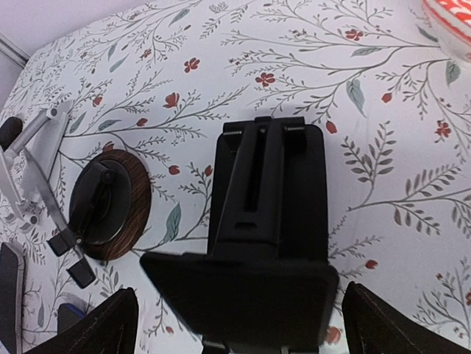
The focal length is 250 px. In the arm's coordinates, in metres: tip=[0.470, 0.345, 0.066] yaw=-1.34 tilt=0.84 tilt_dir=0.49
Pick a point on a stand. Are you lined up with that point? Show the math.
Stand: pixel (268, 214)
Going straight down, the gripper lands at: (240, 304)
Gap right in the picture ≈ 0.015 m
Gap up in the picture ≈ 0.034 m
Picture right, in the arm's axes = (cos(yaw), sin(yaw)) = (cos(-1.34), sin(-1.34)) = (0.229, -0.973)
Picture up, in the arm's axes = (-sin(yaw), cos(yaw)) = (0.973, 0.229)
Move = gap right × picture right + gap up × picture up = 0.015 × (0.229, -0.973) + 0.034 × (0.973, 0.229) = (0.037, -0.007) m
New position = tip + move = (0.470, 0.345) + (0.037, -0.007) = (0.507, 0.338) m
Length of the move = √(0.037² + (-0.007)²) = 0.038 m
Lined up (within 0.02 m)? 0.038 ≥ 0.02, so no
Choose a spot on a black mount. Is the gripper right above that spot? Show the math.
Black mount: pixel (110, 203)
Going straight down, the gripper lands at: (240, 304)
Gap right in the picture ≈ -0.111 m
Gap up in the picture ≈ 0.060 m
Picture right, in the arm's axes = (cos(yaw), sin(yaw)) = (cos(-1.34), sin(-1.34)) = (0.229, -0.973)
Picture up, in the arm's axes = (-sin(yaw), cos(yaw)) = (0.973, 0.229)
Move = gap right × picture right + gap up × picture up = -0.111 × (0.229, -0.973) + 0.060 × (0.973, 0.229) = (0.033, 0.122) m
New position = tip + move = (0.470, 0.345) + (0.033, 0.122) = (0.503, 0.467) m
Length of the move = √(0.033² + 0.122²) = 0.126 m
Lined up (within 0.02 m)? 0.126 ≥ 0.02, so no
